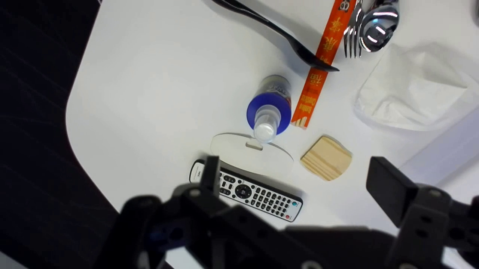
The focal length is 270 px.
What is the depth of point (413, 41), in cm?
38.5
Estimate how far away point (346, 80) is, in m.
0.42
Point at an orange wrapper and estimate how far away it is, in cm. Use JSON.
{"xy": [331, 30], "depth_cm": 39.6}
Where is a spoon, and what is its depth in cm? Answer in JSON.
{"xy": [380, 22], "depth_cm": 36.1}
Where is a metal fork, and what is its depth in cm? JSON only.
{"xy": [351, 34], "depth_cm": 38.8}
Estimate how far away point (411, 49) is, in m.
0.39
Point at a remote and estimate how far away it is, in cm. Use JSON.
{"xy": [240, 188], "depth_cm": 49.2}
